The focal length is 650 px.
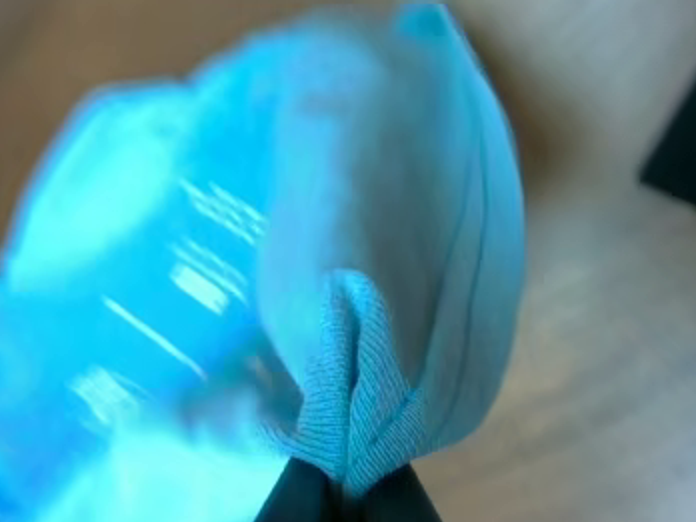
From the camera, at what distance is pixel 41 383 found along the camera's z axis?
0.587m

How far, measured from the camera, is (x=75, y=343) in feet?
1.831

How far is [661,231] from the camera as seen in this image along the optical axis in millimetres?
346

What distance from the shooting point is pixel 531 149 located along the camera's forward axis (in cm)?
36.5

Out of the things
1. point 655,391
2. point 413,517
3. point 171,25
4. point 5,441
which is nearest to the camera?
point 413,517

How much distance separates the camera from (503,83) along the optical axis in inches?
14.27

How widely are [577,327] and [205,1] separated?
31.7 cm

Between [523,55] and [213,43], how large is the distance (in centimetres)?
20.7

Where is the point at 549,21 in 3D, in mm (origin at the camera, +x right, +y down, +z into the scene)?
(109, -130, 346)

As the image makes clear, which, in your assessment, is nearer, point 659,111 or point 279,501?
point 279,501

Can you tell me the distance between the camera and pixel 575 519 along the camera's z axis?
401 mm

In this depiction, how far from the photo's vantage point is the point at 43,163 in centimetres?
52.1

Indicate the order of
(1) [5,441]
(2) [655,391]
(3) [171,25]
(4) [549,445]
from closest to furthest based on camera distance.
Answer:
(2) [655,391] → (4) [549,445] → (3) [171,25] → (1) [5,441]

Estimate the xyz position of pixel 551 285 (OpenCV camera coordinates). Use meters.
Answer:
(0.118, 0.014, 0.377)

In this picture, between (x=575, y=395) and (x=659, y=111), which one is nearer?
(x=659, y=111)

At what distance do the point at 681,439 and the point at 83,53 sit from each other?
477 millimetres

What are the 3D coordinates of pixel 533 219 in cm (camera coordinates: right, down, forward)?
(10.6, -2.4, 37.3)

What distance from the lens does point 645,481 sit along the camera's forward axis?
0.379 metres

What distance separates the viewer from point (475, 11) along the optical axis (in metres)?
0.360

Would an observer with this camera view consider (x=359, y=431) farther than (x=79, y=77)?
No

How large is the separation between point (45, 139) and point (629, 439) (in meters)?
0.473

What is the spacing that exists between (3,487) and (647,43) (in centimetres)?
64.9

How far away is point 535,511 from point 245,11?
1.213 ft
